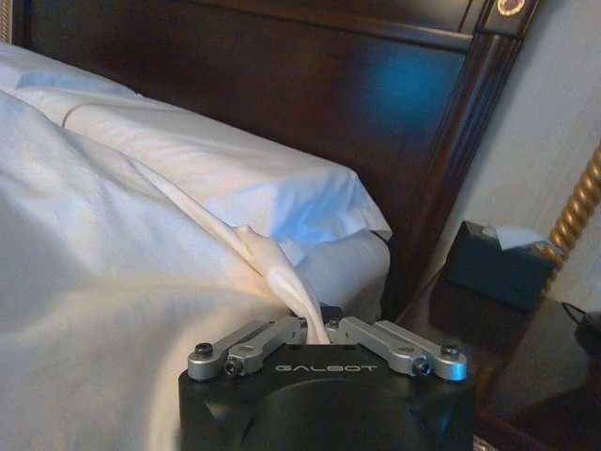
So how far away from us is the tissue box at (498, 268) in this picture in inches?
20.5 in

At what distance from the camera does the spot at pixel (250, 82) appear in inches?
38.8 in

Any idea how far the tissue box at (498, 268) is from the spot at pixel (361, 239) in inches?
9.3 in

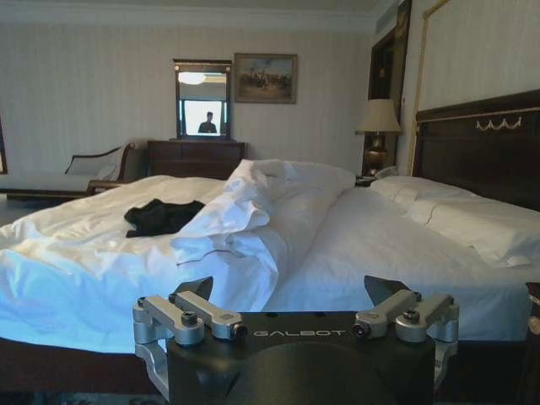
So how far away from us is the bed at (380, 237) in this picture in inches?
51.0 in

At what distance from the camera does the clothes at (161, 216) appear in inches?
46.4 in

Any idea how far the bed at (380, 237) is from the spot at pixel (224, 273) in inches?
28.9 in

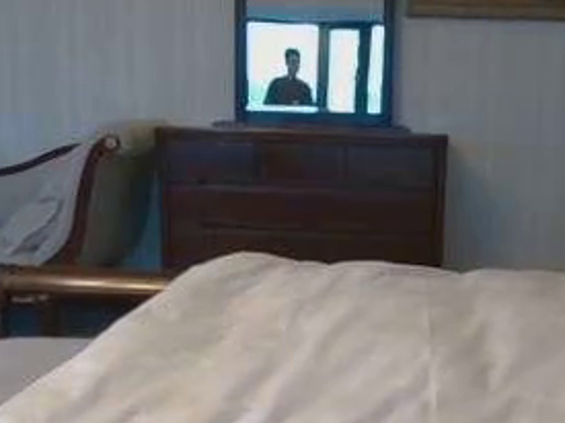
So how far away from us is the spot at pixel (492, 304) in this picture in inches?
53.7 in

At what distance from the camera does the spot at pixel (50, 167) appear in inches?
147.3 in

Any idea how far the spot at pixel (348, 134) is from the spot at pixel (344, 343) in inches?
84.2 in

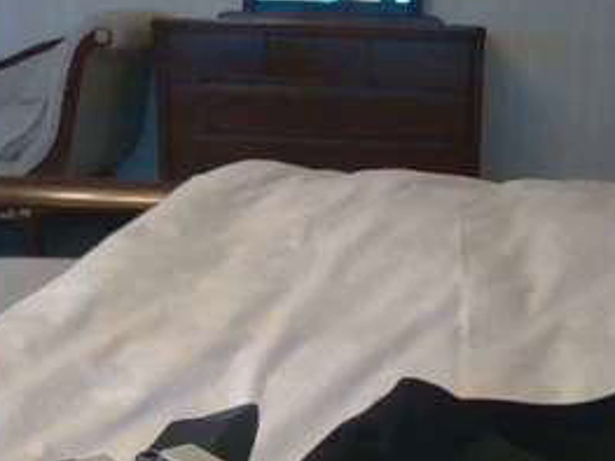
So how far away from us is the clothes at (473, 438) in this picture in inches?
25.1 in

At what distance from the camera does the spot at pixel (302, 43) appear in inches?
125.5 in

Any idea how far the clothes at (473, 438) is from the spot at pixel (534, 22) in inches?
122.6 in

